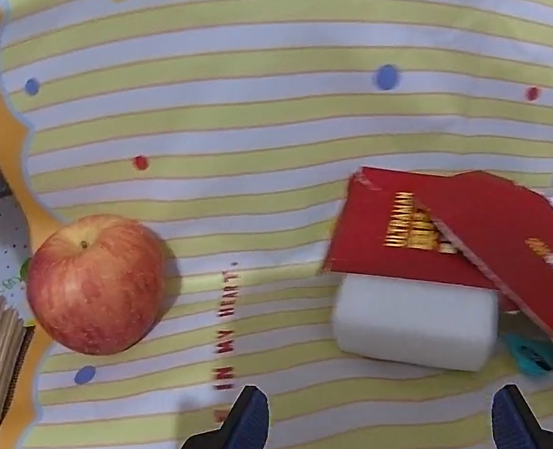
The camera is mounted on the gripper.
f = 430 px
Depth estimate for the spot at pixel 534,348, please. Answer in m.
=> The spot at pixel 534,348 sits about 0.169 m away.
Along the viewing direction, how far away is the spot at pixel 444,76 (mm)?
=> Looks like 218 mm.
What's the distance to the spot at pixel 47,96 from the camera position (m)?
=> About 0.207 m.
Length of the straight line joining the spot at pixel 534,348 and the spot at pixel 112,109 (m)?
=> Looks like 0.246 m.
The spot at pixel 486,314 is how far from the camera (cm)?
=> 16.4 cm from the camera.
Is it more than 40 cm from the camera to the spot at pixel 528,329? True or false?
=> False.
